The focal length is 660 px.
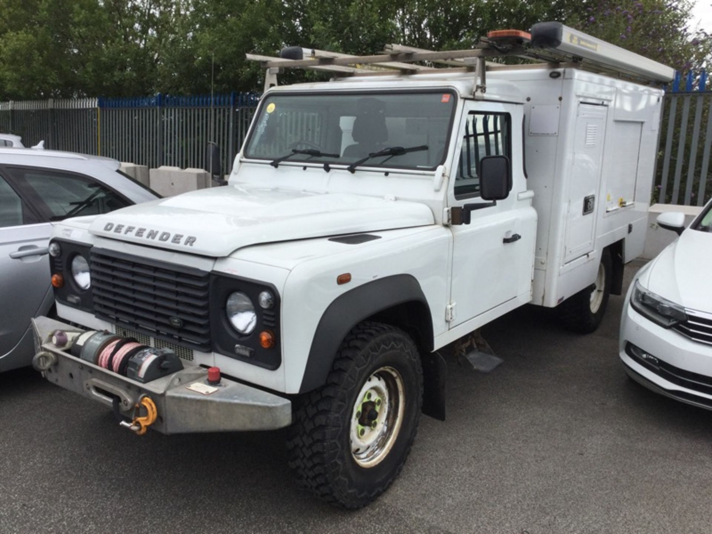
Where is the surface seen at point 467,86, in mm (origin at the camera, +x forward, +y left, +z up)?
(4004, -675, 1099)

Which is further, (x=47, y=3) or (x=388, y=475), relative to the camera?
(x=47, y=3)

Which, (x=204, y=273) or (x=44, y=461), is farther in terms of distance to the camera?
(x=44, y=461)

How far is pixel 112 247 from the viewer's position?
3.38m

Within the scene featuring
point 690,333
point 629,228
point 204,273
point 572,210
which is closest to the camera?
point 204,273

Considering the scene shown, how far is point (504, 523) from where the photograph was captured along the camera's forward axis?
3299 mm

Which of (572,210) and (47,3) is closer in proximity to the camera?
(572,210)

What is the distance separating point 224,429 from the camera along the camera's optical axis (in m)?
2.81

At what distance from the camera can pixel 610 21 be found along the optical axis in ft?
34.0

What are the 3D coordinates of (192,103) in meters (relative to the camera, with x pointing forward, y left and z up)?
(11.95, 2.97, 2.97)

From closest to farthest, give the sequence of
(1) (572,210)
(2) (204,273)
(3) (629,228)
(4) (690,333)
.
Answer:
(2) (204,273)
(4) (690,333)
(1) (572,210)
(3) (629,228)

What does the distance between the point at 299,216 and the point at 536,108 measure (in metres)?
2.26

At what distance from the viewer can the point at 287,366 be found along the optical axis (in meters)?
2.81

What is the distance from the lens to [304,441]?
3053mm

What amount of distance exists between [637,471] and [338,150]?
2657 mm

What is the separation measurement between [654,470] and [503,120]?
235cm

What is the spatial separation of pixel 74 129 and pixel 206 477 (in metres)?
13.6

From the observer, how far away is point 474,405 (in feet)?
15.4

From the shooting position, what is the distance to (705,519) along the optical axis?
3377 millimetres

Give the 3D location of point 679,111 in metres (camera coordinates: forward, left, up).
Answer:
(9.47, -4.65, 2.24)

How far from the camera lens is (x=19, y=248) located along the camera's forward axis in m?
4.33

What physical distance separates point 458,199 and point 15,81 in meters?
13.9

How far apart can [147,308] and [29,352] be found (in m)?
1.70
